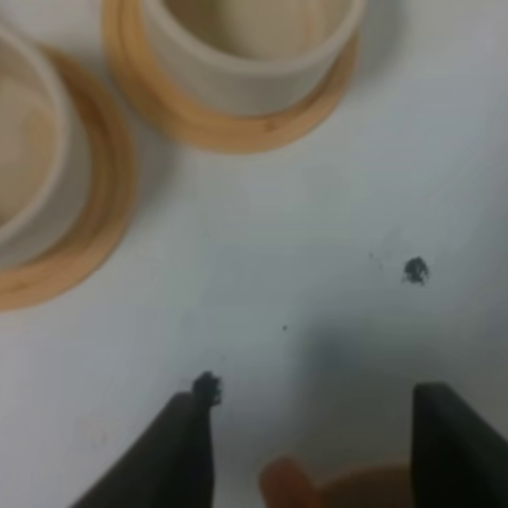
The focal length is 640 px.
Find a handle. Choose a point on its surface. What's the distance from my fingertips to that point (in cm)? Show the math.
Where the fingertips would meet: at (297, 415), depth ≈ 12.0 cm
Handle: at (288, 488), depth ≈ 18.3 cm
Ahead = object depth − fingertip depth = 18.3 − 12.0 = 6.3 cm
Right of the fingertips ≈ -0.1 cm
Down from the fingertips ≈ 3.6 cm
Straight-line distance = √(ahead² + right² + down²) = √(6.3² + (-0.1)² + 3.6²) = 7.3 cm
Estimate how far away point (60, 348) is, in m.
0.176
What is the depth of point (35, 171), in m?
0.172
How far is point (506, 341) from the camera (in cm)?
19.8
